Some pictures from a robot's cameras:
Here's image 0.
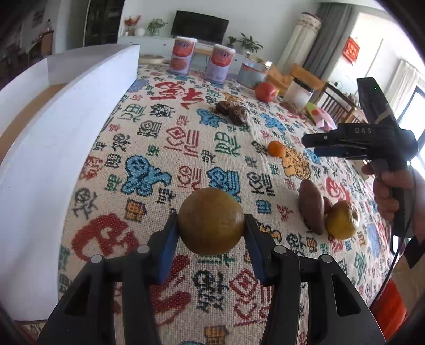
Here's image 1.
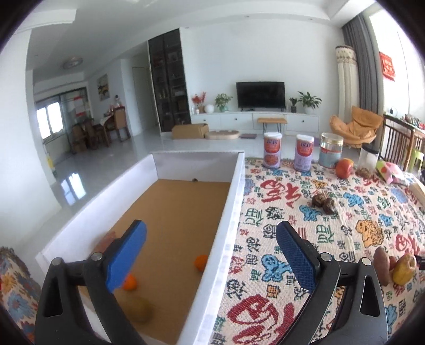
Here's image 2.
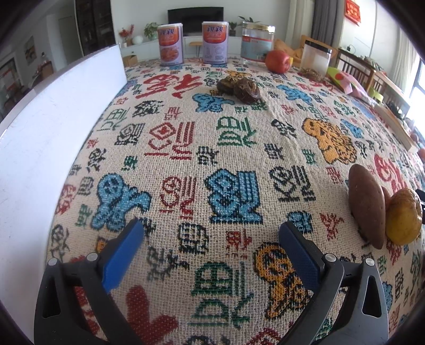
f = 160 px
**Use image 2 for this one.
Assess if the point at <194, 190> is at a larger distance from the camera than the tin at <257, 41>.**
Nope.

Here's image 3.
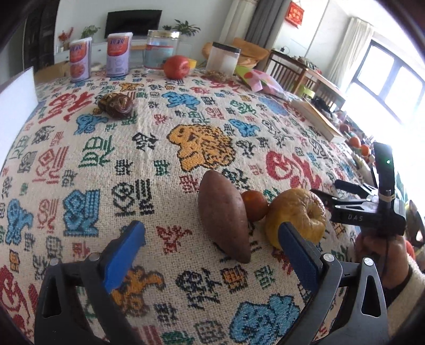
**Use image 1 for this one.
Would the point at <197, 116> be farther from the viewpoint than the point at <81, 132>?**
Nope.

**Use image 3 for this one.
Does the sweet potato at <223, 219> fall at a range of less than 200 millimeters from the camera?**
Yep.

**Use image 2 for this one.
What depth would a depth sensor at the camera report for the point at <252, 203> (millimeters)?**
Looks like 123 millimeters.

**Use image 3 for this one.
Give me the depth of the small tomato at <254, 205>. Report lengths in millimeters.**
Roughly 145 millimeters from the viewpoint.

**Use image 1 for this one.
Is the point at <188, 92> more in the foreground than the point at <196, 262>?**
Nope.

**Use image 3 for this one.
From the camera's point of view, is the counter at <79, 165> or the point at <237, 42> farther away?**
the point at <237, 42>

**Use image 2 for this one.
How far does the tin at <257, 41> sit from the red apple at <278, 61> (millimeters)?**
approx 76 millimeters

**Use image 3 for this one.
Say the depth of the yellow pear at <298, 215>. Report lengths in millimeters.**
Depth: 116 millimeters.

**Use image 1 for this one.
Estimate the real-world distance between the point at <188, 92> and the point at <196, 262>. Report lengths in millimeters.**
Somewhere around 3115 millimeters.

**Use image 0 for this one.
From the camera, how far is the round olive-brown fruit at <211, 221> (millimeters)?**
98 millimeters, roughly.

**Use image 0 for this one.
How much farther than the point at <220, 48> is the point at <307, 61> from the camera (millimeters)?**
My estimate is 1487 millimeters.

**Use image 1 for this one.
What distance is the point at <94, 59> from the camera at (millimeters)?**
Estimated at 2909 millimeters.

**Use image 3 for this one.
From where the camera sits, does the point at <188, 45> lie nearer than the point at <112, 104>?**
Nope.

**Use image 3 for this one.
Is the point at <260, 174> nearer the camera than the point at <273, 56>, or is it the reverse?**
Should be the point at <260, 174>.

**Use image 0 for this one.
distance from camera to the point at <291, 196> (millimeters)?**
227 millimeters, roughly.

